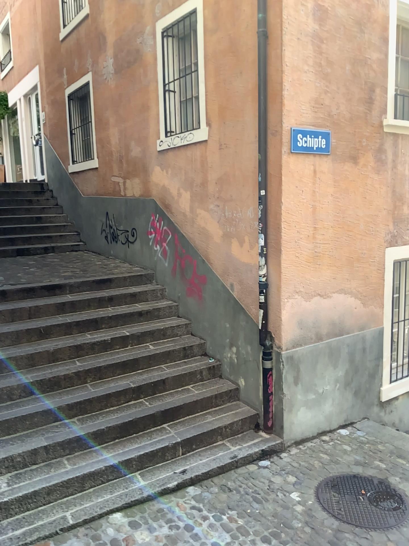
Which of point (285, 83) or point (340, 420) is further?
point (340, 420)

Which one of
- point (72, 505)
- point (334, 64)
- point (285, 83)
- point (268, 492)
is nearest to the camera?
point (72, 505)

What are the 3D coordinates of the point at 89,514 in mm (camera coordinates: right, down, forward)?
(-848, 1772, 3312)

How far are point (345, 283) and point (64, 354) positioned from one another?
296 cm

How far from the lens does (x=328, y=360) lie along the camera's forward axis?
462cm

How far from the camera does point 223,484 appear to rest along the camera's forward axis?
374cm

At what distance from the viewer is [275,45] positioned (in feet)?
12.5

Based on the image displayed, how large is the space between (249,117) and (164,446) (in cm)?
309

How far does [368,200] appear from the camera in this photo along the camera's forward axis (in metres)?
4.75

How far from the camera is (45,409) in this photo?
13.0 feet

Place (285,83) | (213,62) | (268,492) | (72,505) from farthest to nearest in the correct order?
(213,62), (285,83), (268,492), (72,505)

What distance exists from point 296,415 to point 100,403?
74.8 inches

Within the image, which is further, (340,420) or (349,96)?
(340,420)

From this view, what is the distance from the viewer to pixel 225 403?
4625 mm

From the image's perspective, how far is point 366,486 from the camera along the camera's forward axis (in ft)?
12.2

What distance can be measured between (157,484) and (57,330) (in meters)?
2.01

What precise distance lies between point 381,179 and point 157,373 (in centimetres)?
315

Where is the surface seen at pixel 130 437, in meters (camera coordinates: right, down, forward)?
(-0.67, 1.47, 4.03)

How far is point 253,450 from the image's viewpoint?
4.17 metres

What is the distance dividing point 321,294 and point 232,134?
5.95 feet

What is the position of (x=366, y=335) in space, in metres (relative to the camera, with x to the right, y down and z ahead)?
(1.76, 0.69, 4.95)

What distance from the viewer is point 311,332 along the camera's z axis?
4.45 metres

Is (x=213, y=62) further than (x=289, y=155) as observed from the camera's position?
Yes
